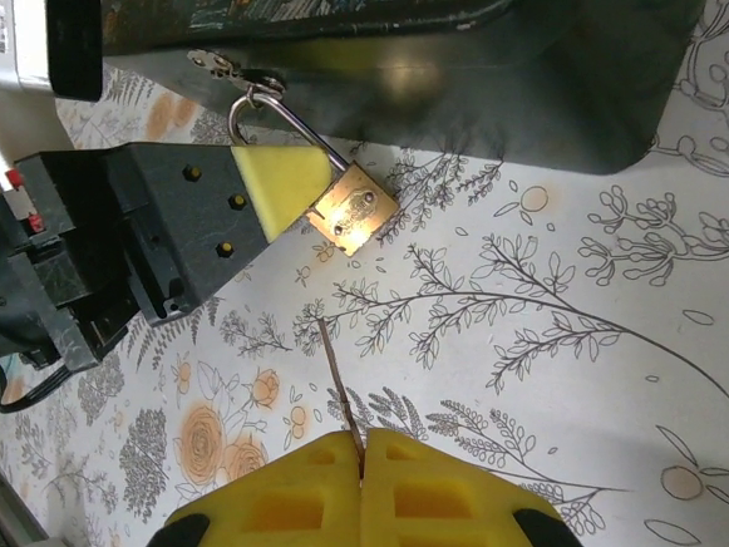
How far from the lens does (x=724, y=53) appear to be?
0.446ft

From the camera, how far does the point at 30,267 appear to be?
14.2cm

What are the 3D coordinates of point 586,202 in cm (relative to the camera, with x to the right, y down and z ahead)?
(6.8, -2.2, 15.2)

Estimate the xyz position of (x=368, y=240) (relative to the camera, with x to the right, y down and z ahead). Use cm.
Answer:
(0.1, -1.4, 20.7)

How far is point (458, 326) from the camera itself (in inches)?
6.75

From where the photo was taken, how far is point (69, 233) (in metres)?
0.145

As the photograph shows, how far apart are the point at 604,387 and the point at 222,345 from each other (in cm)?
18.6

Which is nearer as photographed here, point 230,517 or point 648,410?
point 230,517

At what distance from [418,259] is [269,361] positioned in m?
0.092

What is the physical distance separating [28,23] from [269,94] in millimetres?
78

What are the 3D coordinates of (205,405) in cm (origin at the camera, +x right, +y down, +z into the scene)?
(-8.4, 7.0, 25.7)

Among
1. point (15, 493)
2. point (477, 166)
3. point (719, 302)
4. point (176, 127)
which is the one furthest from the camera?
point (15, 493)

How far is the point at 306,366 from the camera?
21.5 cm

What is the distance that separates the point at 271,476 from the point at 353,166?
5.45 inches

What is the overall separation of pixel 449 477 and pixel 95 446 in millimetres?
335

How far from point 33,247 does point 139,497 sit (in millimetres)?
197

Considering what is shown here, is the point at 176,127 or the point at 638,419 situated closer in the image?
the point at 638,419

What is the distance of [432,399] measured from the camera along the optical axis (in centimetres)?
17.2

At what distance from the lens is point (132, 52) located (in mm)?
195

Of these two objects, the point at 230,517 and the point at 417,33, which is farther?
the point at 417,33

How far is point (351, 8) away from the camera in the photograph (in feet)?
0.352

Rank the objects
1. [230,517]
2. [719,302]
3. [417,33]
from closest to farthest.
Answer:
[230,517] < [417,33] < [719,302]

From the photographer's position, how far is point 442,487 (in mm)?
71
